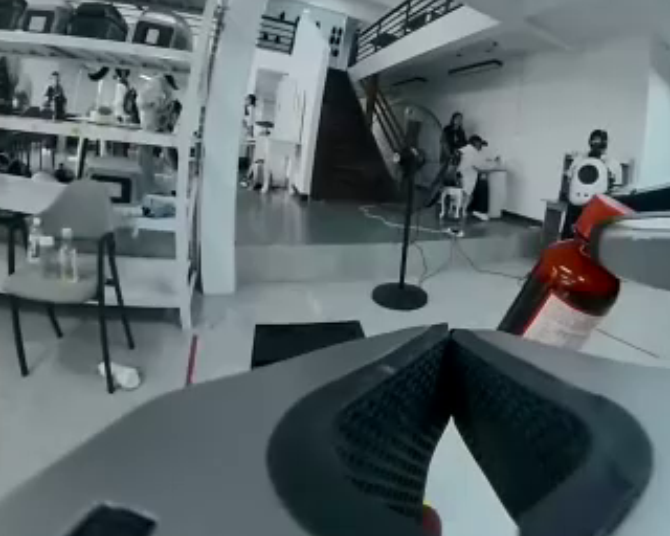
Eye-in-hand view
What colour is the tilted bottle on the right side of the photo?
The bottle is red.

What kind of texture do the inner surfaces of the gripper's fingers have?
A ridged, grid-like texture

Relative to the camera, is the point at (666, 155) farther off than the point at (480, 65)? Yes or no?
no

is the bottle at pixel (566, 283) further away than 0.2 metres from cam
Yes or no?
no

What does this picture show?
A gripper is in the foreground of a bright indoor workspace with a tilted bottle, a standing fan, shelves, a chair and a few people in the background.

The point at (595, 289) is how far from the camera?
0.12 metres

The point at (208, 122) is how far from the camera?
2.00 metres

